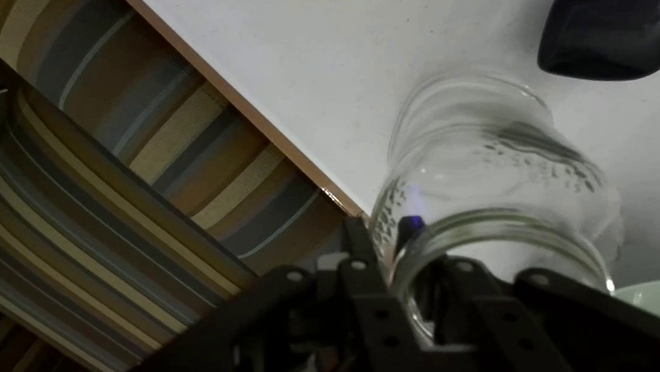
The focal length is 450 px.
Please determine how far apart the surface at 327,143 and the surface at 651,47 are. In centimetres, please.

18.2

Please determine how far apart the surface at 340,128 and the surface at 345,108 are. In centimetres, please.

1.5

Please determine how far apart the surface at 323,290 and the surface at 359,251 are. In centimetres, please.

2.1

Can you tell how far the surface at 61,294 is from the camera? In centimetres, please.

75.9

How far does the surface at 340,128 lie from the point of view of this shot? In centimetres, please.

29.8

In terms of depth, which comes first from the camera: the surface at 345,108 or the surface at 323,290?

surface at 323,290

